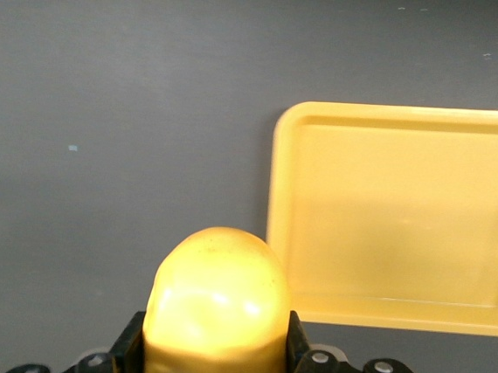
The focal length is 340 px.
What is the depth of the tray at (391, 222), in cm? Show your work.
Actual size ~ 26.1 cm
Opposite edges: (389, 327), (399, 106)
Size in pixels = sqrt((399 - 389)**2 + (327 - 106)**2) = 221 px
Distance = focal length * actual size / size in pixels = 340 * 26.1 / 221 = 40.2 cm
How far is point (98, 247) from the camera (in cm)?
45.1
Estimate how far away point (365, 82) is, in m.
0.374
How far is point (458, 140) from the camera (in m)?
0.378
